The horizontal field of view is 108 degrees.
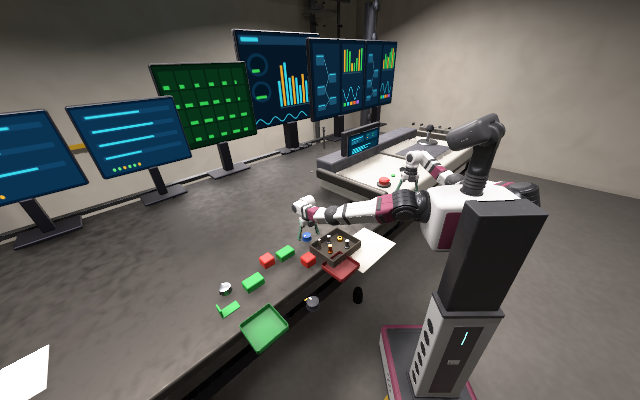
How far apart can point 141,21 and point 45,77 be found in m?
1.103

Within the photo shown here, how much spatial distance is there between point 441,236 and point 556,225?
9.237 ft

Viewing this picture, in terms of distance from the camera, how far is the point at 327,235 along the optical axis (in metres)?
1.309

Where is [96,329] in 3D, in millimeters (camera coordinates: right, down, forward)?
(-900, 522, 946)

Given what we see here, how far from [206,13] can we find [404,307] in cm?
401.6

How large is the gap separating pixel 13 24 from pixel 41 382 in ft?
10.126

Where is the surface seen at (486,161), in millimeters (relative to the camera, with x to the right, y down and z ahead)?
(506, -117, 713)

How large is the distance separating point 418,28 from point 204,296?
4951 mm

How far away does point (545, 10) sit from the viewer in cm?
292.4

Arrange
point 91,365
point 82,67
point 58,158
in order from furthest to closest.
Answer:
point 82,67
point 58,158
point 91,365

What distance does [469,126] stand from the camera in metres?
0.663

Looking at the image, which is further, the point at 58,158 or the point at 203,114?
the point at 203,114

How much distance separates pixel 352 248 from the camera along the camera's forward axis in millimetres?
1229

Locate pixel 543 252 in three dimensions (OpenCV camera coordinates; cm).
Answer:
(211.9, 49.8, 222.7)

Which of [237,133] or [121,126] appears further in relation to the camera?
[237,133]

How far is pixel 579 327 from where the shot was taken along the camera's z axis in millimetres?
1607

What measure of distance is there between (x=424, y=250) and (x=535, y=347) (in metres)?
0.991

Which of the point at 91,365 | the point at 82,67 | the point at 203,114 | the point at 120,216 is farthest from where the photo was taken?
the point at 82,67

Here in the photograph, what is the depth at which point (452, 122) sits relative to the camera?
4.142 m

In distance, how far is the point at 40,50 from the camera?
2.223m

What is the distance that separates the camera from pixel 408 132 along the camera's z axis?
243.6 cm

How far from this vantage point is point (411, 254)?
2.280m

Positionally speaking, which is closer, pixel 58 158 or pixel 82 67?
pixel 58 158
